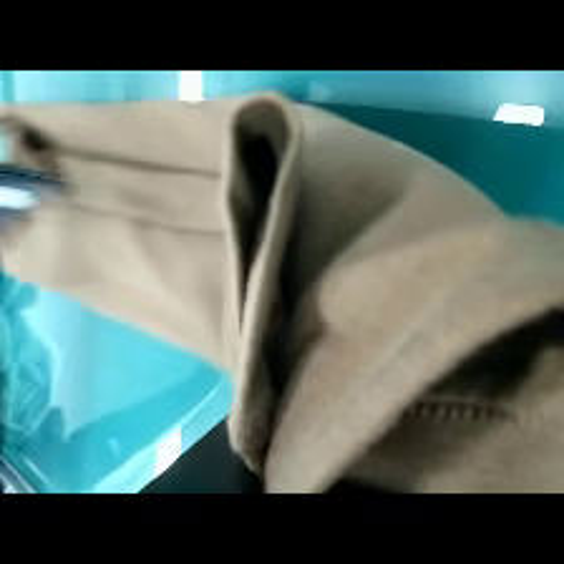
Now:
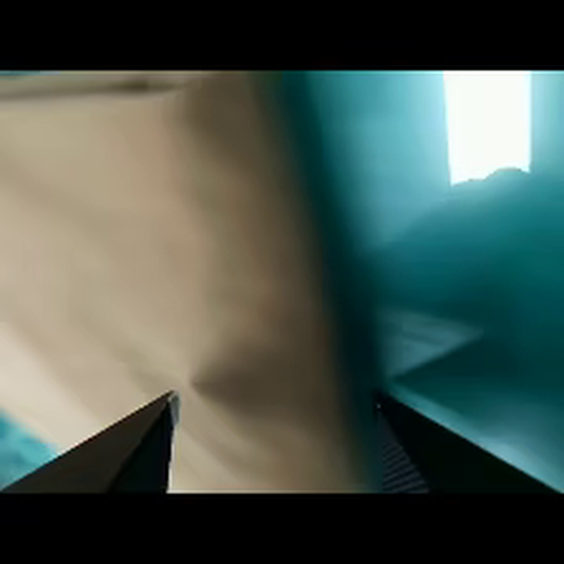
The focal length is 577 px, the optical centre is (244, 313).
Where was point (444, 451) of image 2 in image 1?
on the gripper
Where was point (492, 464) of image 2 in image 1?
on the gripper
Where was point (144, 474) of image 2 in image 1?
on the gripper
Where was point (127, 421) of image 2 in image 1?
on the gripper
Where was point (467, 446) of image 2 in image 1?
on the gripper
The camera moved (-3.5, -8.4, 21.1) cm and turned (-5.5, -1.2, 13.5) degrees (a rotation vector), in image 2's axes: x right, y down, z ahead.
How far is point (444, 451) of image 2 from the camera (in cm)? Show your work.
Match in image 1: it moves with the camera, so can't triangulate
Depth by eye ≈ 12.2 cm
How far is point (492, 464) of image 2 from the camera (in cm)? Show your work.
Match in image 1: it moves with the camera, so can't triangulate
Depth by eye ≈ 11.5 cm
